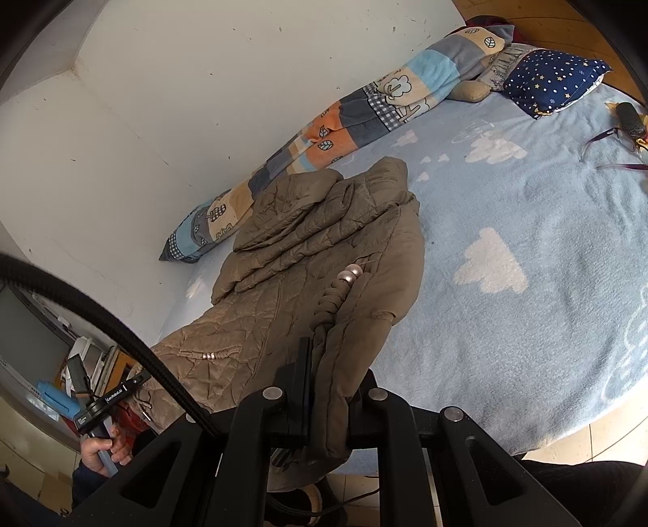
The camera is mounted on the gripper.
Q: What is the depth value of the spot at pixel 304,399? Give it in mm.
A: 82 mm.
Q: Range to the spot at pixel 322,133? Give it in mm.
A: 763 mm.
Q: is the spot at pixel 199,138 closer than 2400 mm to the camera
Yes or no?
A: Yes.
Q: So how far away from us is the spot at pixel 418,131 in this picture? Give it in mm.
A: 584 mm.
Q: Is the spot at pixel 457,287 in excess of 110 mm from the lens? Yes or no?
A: Yes.
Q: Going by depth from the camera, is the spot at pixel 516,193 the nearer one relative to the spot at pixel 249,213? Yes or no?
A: Yes.
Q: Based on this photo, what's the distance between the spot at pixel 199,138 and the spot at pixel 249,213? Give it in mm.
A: 715 mm.
